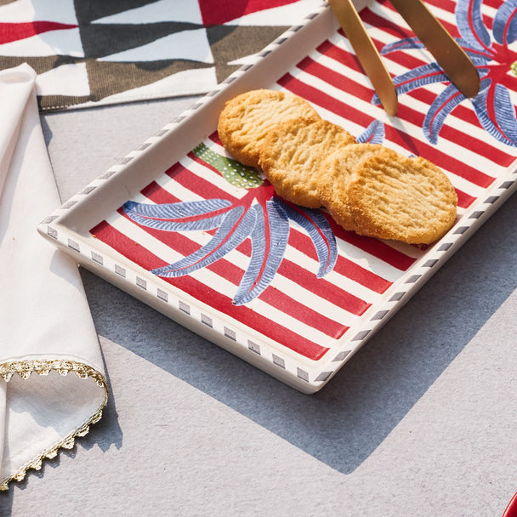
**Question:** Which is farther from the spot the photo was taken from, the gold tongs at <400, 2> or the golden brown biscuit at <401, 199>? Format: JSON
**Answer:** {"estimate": "gold tongs"}

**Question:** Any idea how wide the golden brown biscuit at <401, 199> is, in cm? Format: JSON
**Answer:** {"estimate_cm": 4.8}

